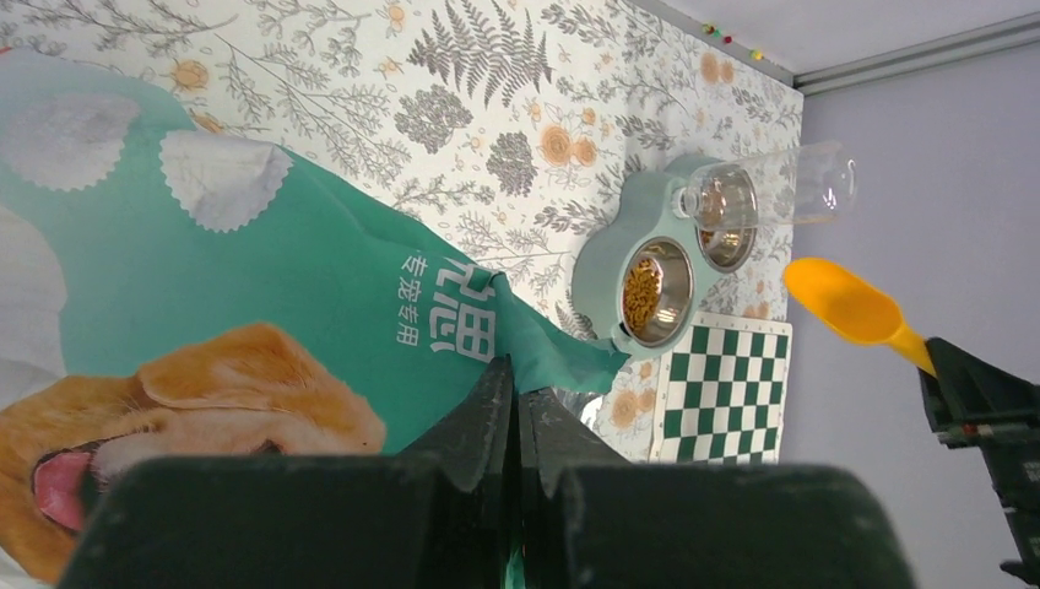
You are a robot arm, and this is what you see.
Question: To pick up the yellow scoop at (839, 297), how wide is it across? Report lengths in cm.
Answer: roughly 6.1 centimetres

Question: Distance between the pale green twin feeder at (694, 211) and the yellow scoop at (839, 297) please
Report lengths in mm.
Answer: roughly 172 millimetres

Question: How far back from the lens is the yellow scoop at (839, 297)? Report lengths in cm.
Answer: roughly 54.2 centimetres

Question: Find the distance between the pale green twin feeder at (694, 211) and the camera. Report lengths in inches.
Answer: roughly 22.6 inches

